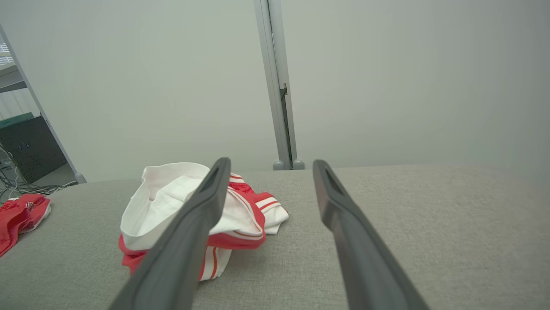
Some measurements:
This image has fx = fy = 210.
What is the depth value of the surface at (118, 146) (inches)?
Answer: 32.8 inches
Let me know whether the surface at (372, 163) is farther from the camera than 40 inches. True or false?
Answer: false
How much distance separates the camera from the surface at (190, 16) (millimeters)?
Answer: 583 millimeters
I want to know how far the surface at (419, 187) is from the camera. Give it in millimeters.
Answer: 318 millimeters
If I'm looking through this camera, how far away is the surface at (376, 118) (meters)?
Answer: 0.612 meters
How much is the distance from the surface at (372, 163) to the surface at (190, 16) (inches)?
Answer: 27.5 inches
